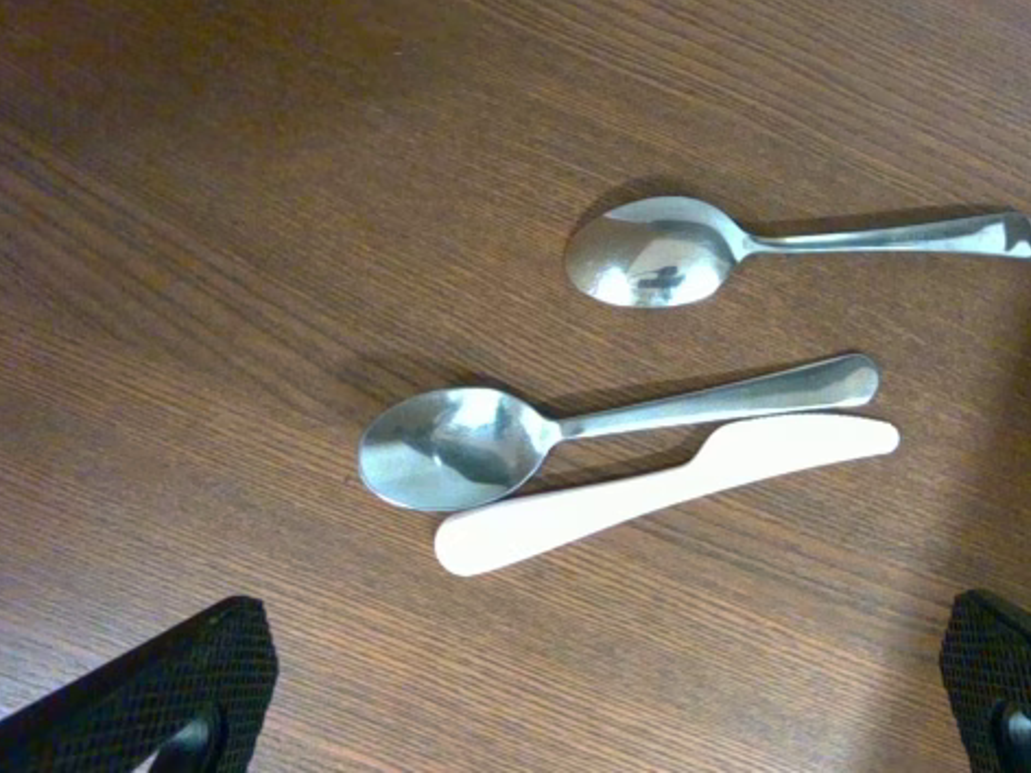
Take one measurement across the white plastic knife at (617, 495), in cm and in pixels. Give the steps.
True size ≈ 16.9 cm
Opposite edges: (435, 550), (873, 419)
Size in the image = √((873 − 435)² + (550 − 419)²) = 457 px
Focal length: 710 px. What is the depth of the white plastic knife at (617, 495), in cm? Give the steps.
Depth = focal length × true size ÷ size in the image = 710 × 16.9 ÷ 457 = 26.3 cm
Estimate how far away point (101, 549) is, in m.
0.243
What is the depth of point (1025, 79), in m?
0.298
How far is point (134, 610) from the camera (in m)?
0.242
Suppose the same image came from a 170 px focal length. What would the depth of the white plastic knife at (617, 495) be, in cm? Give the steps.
Depth = focal length × true size ÷ size in the image = 170 × 16.9 ÷ 457 = 6.3 cm
